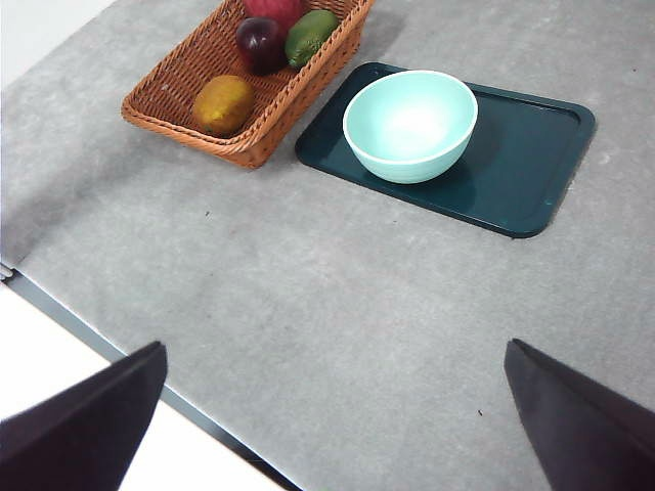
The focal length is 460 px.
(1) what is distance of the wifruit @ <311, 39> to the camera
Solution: 0.515 meters
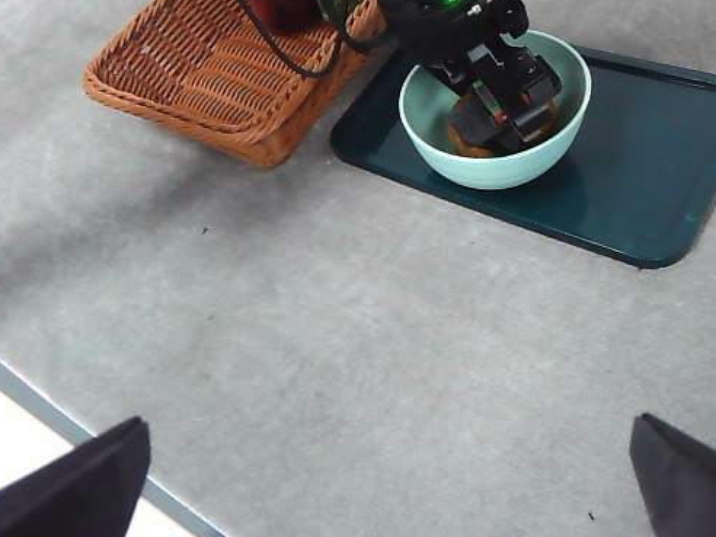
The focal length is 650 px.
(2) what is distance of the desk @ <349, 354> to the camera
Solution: 0.400 meters
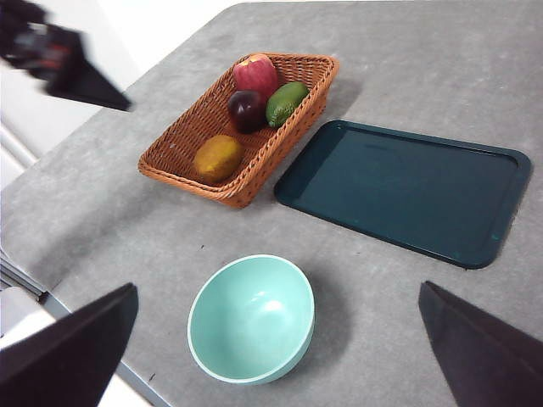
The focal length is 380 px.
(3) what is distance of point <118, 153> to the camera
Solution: 0.681 meters
